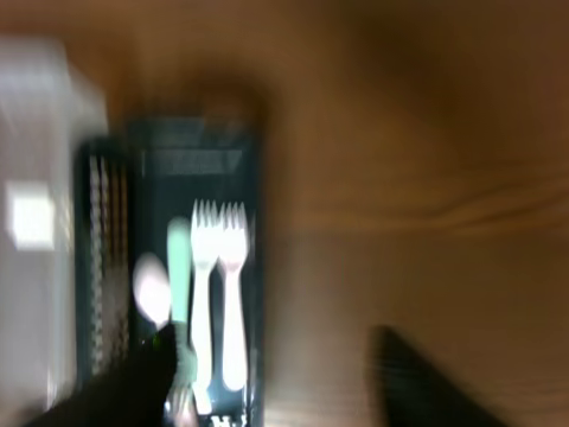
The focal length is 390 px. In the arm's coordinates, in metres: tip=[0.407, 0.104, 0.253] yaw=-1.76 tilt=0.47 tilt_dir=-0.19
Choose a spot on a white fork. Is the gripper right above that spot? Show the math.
White fork: at (234, 253)
Where the gripper would land: (278, 261)
Offset right in the picture ≈ -0.040 m
Offset up in the picture ≈ 0.009 m
Picture right, in the arm's axes = (cos(yaw), sin(yaw)) = (cos(-1.76), sin(-1.76)) = (-0.188, -0.982)
Picture up, in the arm's axes = (-sin(yaw), cos(yaw)) = (0.982, -0.188)
Move = offset right × picture right + offset up × picture up = -0.040 × (-0.188, -0.982) + 0.009 × (0.982, -0.188) = (0.016, 0.038) m
Goal = tip + move = (0.407, 0.104) + (0.016, 0.038) = (0.423, 0.142) m
Distance to move = √(0.016² + 0.038²) = 0.041 m
Lined up (within 0.02 m)? 0.041 ≥ 0.02, so no
